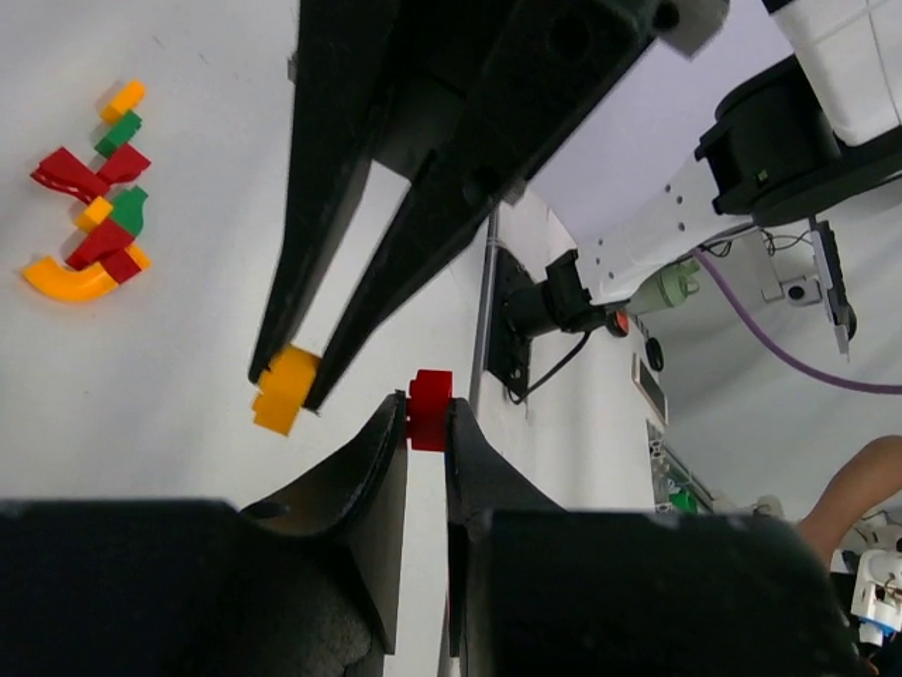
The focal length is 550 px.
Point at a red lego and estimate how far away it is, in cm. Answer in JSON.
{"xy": [61, 169], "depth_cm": 30.4}
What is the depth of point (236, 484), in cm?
34.8
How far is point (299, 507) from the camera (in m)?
0.08
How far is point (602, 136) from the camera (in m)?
0.79
